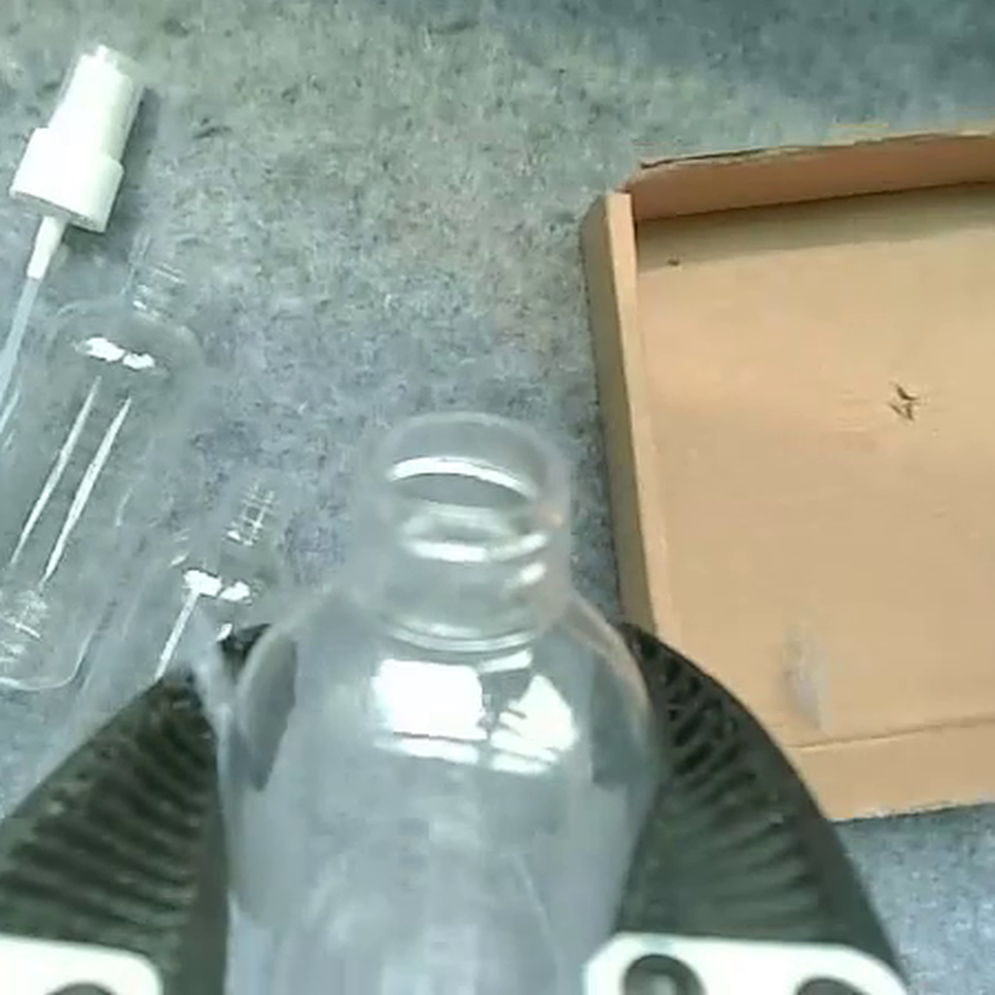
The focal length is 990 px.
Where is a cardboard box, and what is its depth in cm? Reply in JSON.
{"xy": [859, 443], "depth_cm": 26.4}
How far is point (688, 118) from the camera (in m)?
0.258
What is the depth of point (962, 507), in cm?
26.6
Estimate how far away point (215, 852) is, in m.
0.093
